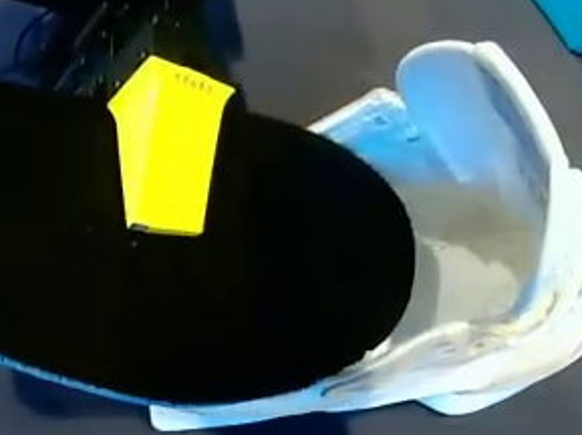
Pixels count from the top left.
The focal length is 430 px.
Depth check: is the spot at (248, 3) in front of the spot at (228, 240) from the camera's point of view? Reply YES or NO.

NO

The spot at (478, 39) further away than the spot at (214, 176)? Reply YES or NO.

YES

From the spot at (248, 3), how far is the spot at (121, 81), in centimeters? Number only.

27.8

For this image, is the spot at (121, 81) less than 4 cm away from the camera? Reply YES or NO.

NO

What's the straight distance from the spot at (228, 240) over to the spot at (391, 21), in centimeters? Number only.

29.7

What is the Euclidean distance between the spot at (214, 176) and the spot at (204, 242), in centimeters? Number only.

1.7

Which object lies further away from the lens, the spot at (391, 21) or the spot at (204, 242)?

spot at (391, 21)

